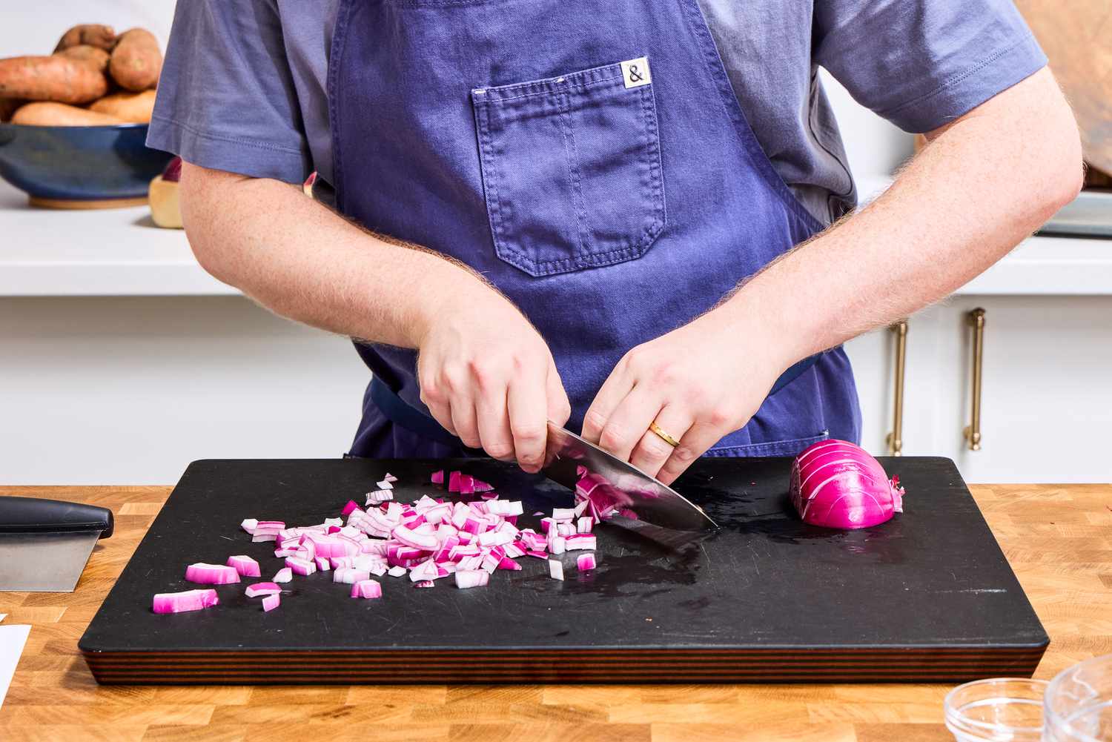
Q1. How much distance separates the camera from point x=760, y=577?
A1. around 38.0 inches

Q2. Please compare the black cutting board and point x=614, y=183 and say which is nearer to the camera.
A2. the black cutting board

Q3. Can you tell how far point x=954, y=620 is from the camera?
A3. around 36.4 inches

